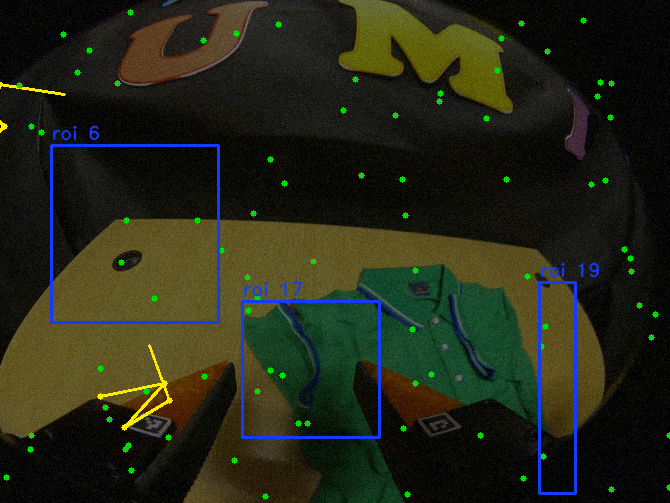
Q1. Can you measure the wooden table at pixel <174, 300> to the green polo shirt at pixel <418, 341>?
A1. 255 mm.

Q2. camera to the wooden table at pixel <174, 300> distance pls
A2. 184 mm.

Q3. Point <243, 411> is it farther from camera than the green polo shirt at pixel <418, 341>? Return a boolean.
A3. False

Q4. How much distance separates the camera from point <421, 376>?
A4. 165 mm.

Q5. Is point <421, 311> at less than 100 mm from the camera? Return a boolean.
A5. False

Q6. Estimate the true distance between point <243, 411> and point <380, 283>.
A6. 200 mm.

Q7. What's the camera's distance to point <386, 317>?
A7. 218 mm.

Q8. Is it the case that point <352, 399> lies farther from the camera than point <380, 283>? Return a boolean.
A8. False

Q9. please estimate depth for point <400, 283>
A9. 259 mm.

